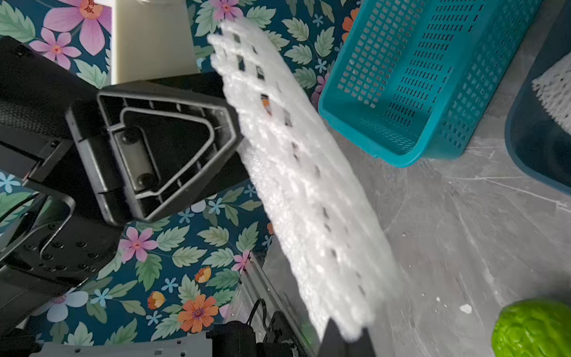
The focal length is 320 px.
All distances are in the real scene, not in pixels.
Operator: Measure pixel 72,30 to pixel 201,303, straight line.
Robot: About 0.597 m.
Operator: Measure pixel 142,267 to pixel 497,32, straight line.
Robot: About 0.770 m.
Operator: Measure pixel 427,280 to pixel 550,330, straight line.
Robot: About 0.164 m.
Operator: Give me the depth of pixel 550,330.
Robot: About 0.211 m.
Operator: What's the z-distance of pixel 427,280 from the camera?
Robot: About 0.374 m.
